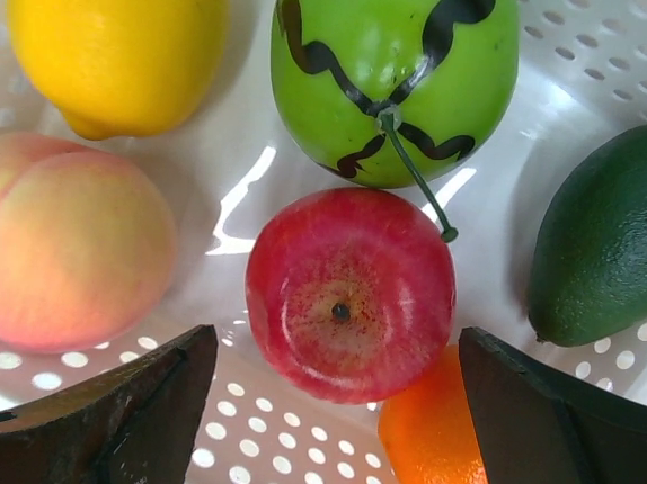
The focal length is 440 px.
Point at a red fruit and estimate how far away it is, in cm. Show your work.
Position in the image: (351, 272)
Edge pixels: (350, 188), (350, 402)
Apparent size = 402 − 188 = 214 px
True size ≈ 7.3 cm
Depth = focal length × true size ÷ apparent size = 440 × 7.3 ÷ 214 = 15.0 cm
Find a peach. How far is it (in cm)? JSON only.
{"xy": [82, 230], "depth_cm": 13.7}
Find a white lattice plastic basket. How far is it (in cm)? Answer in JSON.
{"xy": [293, 460], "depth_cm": 18.2}
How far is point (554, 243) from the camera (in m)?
0.179
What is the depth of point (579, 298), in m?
0.172
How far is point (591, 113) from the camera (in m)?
0.193
